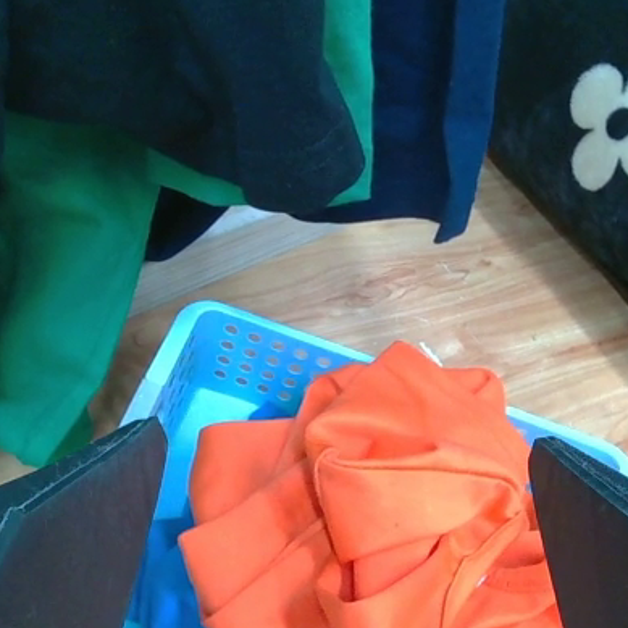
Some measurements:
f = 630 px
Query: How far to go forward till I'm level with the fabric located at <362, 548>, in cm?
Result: 3.2 centimetres
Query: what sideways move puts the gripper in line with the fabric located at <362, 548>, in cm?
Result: 0.6 centimetres right
